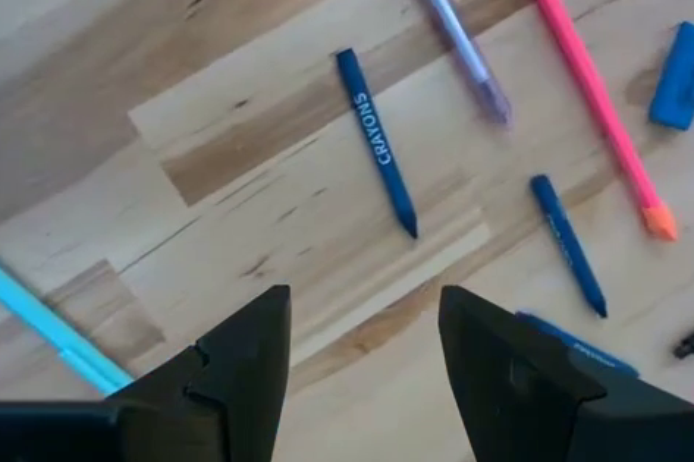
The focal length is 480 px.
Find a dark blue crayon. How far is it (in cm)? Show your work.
Pixel: (379, 141)
Edges: (341, 50), (413, 238)
Apparent size = √((413 − 341)² + (238 − 50)²) = 201 px
Physical size ≈ 8.9 cm
Distance from the camera = focal length × physical size / apparent size = 480 × 8.9 / 201 = 21.3 cm
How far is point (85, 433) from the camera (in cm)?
3.5
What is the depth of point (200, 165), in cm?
19.8
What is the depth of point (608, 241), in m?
0.250
